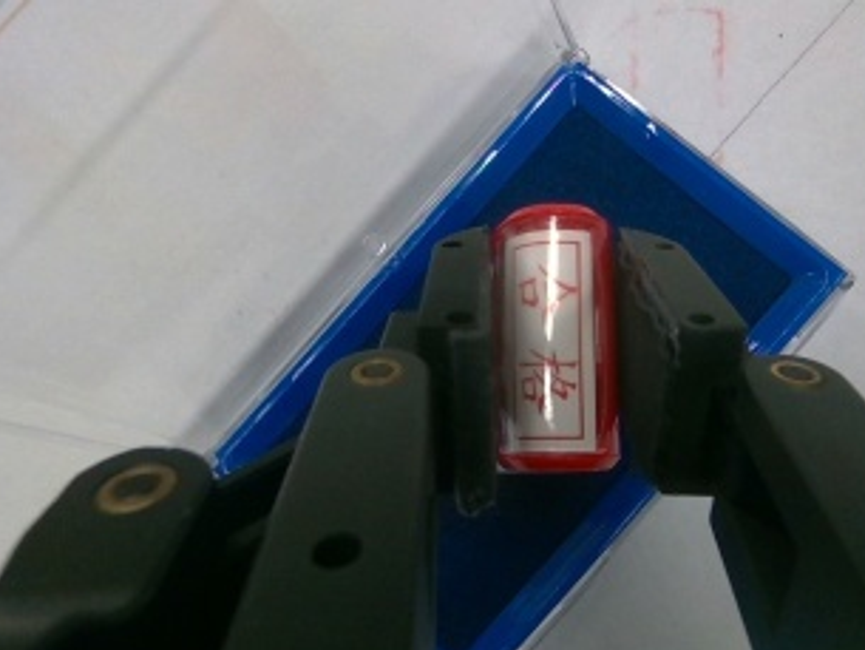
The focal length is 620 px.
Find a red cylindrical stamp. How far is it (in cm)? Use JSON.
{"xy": [554, 248], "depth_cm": 9.8}
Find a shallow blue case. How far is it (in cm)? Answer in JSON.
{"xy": [582, 149], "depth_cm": 14.8}
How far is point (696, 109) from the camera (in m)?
0.160
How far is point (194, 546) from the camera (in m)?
0.060
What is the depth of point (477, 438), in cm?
8.7
